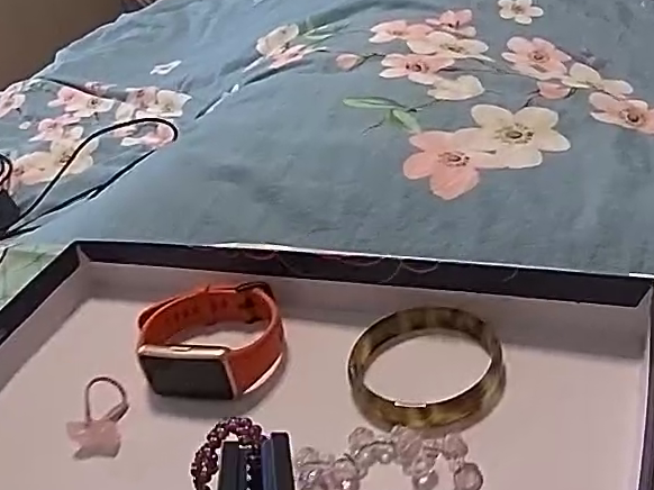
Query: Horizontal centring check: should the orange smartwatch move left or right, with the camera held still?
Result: Right.
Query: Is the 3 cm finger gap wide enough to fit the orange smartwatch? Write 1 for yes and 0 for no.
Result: 0
